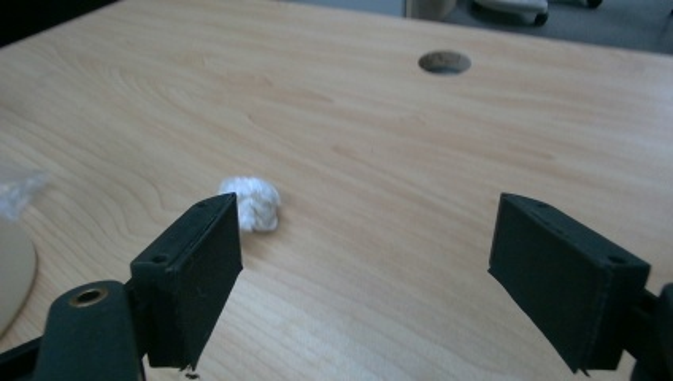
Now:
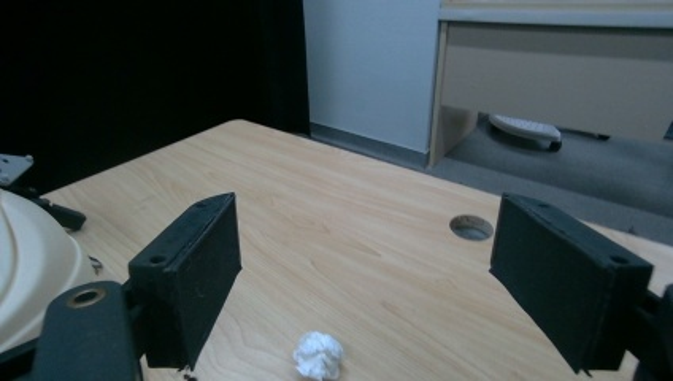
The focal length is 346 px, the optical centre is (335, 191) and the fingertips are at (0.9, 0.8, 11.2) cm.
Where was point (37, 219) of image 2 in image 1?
out of view
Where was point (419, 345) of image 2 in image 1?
[379, 185]
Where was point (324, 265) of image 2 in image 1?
[264, 118]
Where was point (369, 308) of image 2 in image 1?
[317, 155]
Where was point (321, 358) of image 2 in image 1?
[249, 204]
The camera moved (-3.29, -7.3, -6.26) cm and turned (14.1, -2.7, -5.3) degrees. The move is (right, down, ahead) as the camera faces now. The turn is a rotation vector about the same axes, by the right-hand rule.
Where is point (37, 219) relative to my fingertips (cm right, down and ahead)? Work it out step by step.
In image 1: out of view, so can't triangulate
Depth ≈ 18.5 cm
Right of the camera ≈ -16.1 cm
Down from the camera ≈ 1.5 cm
Offset = (right, down, depth) - fingertips = (-16.1, 1.5, 18.5) - (0.9, 0.8, 11.2) = (-17.0, 0.7, 7.3) cm
Between the fingers? no
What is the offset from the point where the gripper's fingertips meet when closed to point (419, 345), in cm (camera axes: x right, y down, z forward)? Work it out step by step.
In image 1: (379, 185)
Lens distortion: small
Corrected for the turn = (379, 185) rotated by (-14.1, 2.7, 5.3) degrees = (394, 277)
Parallax in y = 277 - 345 = -68 px
Pixels from centre = 277 - 191 = 86 px
Depth = (focal length * move down - pixels from centre * move ahead) / parallax = (346 * (-7.3) - 86 * (-6.26)) / (-68) = (-2525.8 - (-538.36)) / (-68) = -1987.44 / (-68) = 29.2 cm
Right of the camera = (x - centre x) * depth / focal length = (419 - 335) * 29.2 / 346 = 7.1 cm
Down from the camera = (y - centre y) * depth / focal length = (345 - 191) * 29.2 / 346 = 13.0 cm
Offset = (right, down, depth) - fingertips = (7.1, 13.0, 29.2) - (0.9, 0.8, 11.2) = (6.2, 12.2, 18.0) cm
Between the fingers? no
